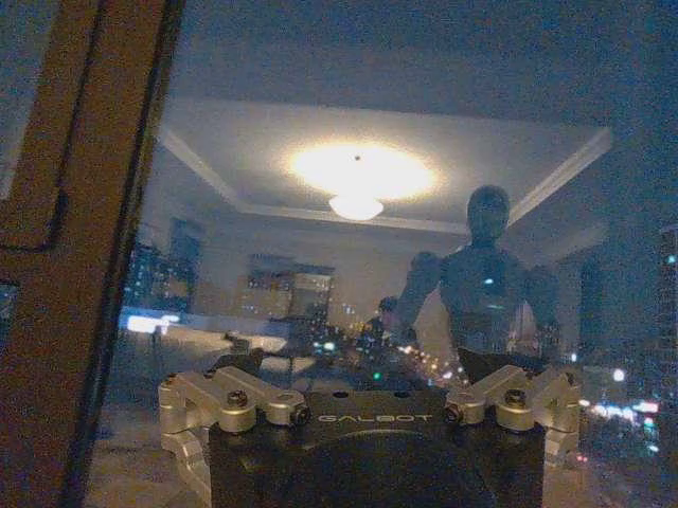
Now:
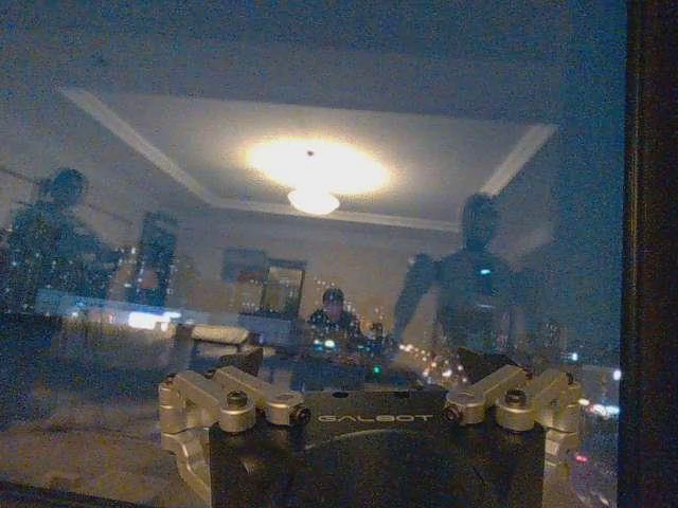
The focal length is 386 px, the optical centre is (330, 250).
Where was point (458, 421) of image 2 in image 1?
on the gripper
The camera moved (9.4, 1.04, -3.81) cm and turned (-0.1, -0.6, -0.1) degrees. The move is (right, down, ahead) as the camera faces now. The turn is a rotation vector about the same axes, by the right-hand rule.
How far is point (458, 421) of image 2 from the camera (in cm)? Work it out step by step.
In image 1: it moves with the camera, so can't triangulate
Estimated depth ≈ 11.8 cm
